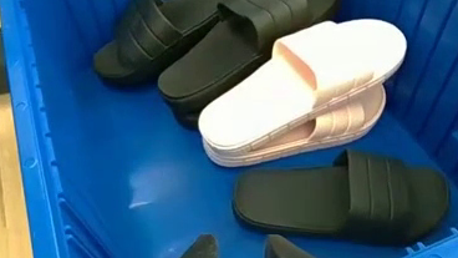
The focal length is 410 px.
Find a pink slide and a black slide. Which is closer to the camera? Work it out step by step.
Pink slide: at (332, 61), depth ≈ 43.8 cm
Black slide: at (164, 26), depth ≈ 54.9 cm
Depths: 43.8 < 54.9
Closer: pink slide
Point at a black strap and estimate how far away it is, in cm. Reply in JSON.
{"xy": [269, 4], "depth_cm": 49.1}
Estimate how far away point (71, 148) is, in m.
0.387
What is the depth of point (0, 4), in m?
0.437
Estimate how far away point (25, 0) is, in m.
0.460
